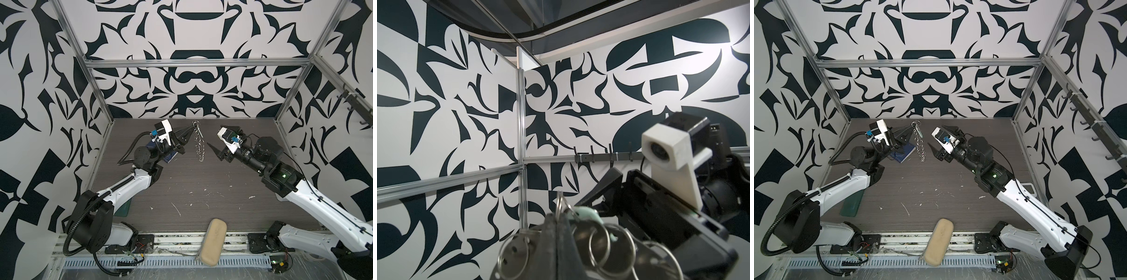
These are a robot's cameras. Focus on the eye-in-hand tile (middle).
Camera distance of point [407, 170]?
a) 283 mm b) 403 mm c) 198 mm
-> b
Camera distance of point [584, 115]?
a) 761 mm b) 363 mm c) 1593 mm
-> a
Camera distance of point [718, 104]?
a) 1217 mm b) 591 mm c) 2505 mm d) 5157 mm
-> b
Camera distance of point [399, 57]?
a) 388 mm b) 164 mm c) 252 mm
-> a
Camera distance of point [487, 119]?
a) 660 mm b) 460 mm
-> a
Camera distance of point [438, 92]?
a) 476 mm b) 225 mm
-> a
